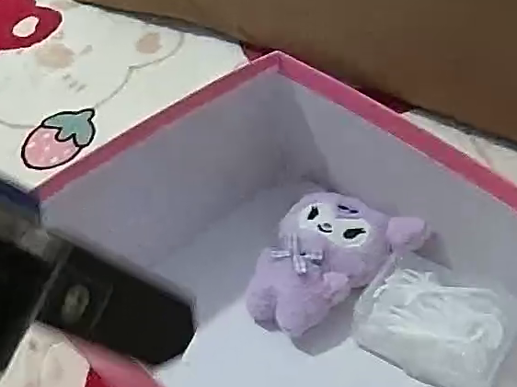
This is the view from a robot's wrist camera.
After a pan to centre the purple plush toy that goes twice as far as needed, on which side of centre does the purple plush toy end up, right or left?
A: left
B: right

A: left

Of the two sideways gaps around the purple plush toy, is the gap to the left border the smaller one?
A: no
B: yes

A: no

